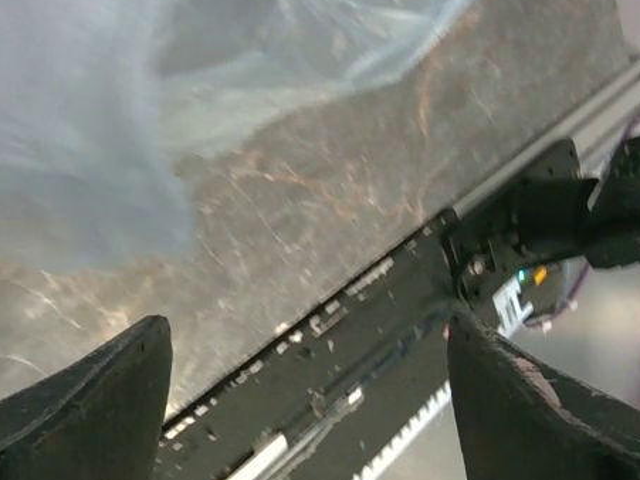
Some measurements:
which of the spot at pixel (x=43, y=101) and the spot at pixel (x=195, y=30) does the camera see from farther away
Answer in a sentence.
Ranking the spot at pixel (x=43, y=101) and the spot at pixel (x=195, y=30) by depth, the farther comes out as the spot at pixel (x=195, y=30).
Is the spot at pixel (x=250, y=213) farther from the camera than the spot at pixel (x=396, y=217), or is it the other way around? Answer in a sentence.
In terms of distance to the camera, between the spot at pixel (x=250, y=213) and the spot at pixel (x=396, y=217) the larger belongs to the spot at pixel (x=396, y=217).
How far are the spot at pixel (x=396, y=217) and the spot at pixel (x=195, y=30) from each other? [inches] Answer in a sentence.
The spot at pixel (x=396, y=217) and the spot at pixel (x=195, y=30) sit about 7.3 inches from each other.
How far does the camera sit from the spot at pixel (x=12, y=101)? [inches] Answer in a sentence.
The range from the camera to the spot at pixel (x=12, y=101) is 11.0 inches.
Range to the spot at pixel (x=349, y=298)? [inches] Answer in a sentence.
In this image, the depth of the spot at pixel (x=349, y=298) is roughly 16.0 inches.
